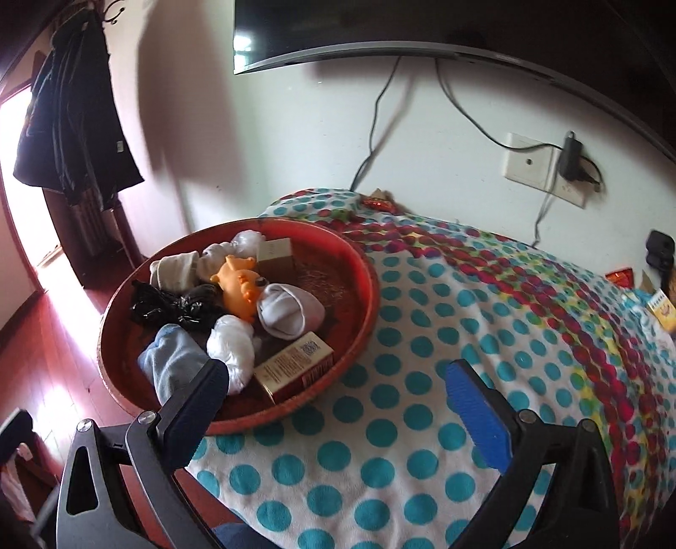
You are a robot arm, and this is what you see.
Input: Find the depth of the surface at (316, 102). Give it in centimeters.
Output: Its depth is about 44.0 centimeters.
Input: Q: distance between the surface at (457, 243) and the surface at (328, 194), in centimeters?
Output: Straight line: 26.8 centimeters.
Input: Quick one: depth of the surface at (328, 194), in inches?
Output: About 19.8 inches.
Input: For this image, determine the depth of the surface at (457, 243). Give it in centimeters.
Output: 40.1 centimeters from the camera.
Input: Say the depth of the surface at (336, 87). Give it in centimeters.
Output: 40.4 centimeters, roughly.
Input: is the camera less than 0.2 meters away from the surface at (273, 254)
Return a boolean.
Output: false
